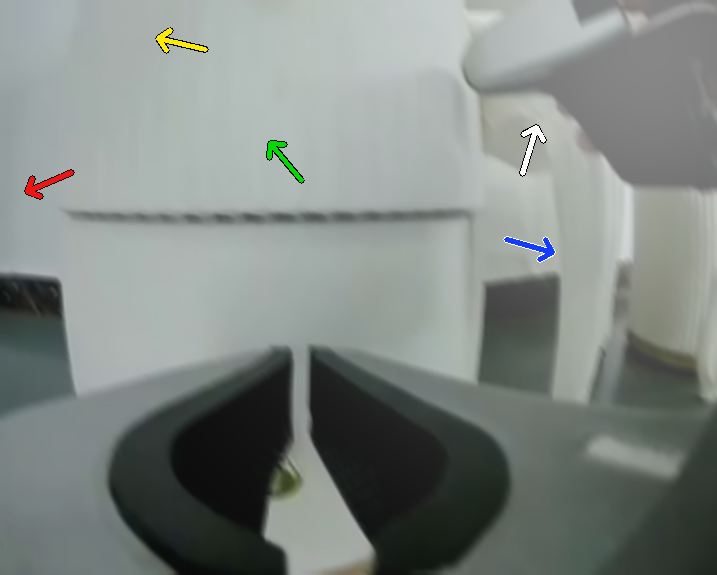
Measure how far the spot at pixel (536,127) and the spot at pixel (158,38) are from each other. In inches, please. 10.2
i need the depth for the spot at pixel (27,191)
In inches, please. 17.9
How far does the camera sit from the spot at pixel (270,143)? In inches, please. 4.5
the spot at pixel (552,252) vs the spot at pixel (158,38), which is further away spot at pixel (552,252)
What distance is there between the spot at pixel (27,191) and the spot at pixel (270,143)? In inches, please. 30.9
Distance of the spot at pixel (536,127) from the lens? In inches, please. 8.2
